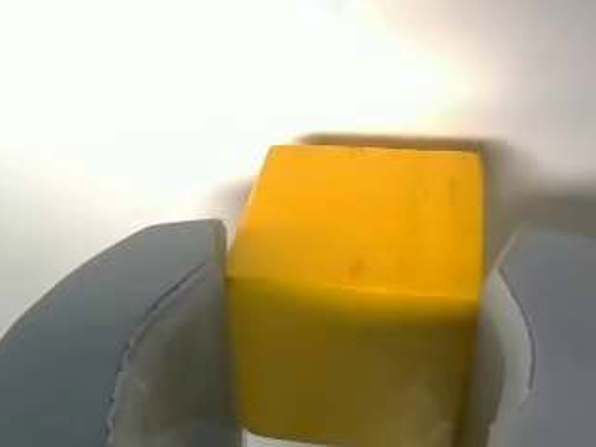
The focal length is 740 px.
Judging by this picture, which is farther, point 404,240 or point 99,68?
point 99,68

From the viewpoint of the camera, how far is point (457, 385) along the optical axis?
116mm

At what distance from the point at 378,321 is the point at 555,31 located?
6.5cm

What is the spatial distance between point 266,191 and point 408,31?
42mm

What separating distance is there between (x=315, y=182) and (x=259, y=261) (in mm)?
23

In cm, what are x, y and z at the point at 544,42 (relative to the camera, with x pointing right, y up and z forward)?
(4.4, 3.2, 14.0)

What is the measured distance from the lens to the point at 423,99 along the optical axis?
5.90 inches

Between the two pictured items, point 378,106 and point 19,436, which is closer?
point 19,436

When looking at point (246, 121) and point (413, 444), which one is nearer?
point (413, 444)

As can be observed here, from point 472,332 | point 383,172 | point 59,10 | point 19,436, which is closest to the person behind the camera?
point 19,436

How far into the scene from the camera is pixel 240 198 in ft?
0.56

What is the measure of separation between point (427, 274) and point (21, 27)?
10.5 centimetres

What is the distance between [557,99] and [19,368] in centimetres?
10.9

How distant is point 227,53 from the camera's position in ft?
0.50

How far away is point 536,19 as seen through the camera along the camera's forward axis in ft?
0.45

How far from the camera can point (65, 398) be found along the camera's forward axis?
80 mm

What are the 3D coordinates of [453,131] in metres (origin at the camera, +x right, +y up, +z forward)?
(0.031, 0.018, 0.152)

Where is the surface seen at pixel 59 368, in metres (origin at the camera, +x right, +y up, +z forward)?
(-0.029, -0.017, 0.085)

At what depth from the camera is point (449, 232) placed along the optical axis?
121 millimetres

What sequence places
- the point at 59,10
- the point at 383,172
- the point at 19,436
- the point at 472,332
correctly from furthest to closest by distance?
1. the point at 59,10
2. the point at 383,172
3. the point at 472,332
4. the point at 19,436

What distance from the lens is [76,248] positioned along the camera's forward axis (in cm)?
19.0

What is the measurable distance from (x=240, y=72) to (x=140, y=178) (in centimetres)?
3.7

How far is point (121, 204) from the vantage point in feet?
0.59
